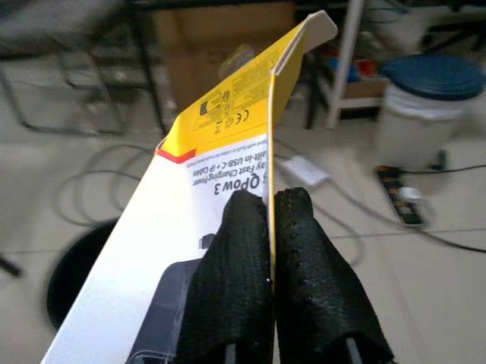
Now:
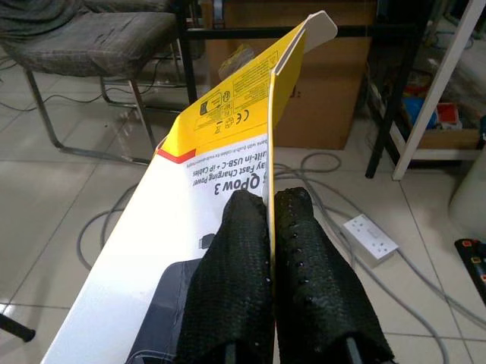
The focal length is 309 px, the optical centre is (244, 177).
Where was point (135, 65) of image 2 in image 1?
[90, 40]
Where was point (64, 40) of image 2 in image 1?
[22, 21]
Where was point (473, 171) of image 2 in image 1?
[382, 108]
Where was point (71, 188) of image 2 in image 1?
[43, 159]
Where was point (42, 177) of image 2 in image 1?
[14, 153]
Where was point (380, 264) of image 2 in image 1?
[314, 191]
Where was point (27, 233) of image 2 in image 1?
[6, 199]
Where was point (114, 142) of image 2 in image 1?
[80, 119]
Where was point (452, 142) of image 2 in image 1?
[371, 92]
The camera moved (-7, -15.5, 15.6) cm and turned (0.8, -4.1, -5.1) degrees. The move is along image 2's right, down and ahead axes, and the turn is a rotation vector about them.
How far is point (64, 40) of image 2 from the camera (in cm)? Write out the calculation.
Match in image 1: (22, 21)
Lens distortion: small
With the camera's turn undone = (22, 21) rotated by (-0.8, 4.1, 5.1) degrees = (69, 16)
Disparity in y = 16 - 40 = -24 px
Pixels from centre = 16 - 177 = -161 px
Depth = (focal length · move down - pixels from centre · move ahead) / disparity = (309 · (-15.5) - (-161) · 15.6) / (-24) = (-4789.5 - (-2511.6)) / (-24) = -2277.9 / (-24) = 94.9 cm
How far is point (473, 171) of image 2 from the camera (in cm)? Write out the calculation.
Match in image 1: (382, 108)
Lens distortion: small
With the camera's turn undone = (382, 108) rotated by (-0.8, 4.1, 5.1) degrees = (415, 124)
Disparity in x = 415 - 473 = -58 px
Pixels from centre = 415 - 244 = 171 px
Depth = (focal length · move right - pixels from centre · move ahead) / disparity = (309 · (-7) - 171 · 15.6) / (-58) = (-2163 - 2667.6) / (-58) = -4830.6 / (-58) = 83.3 cm
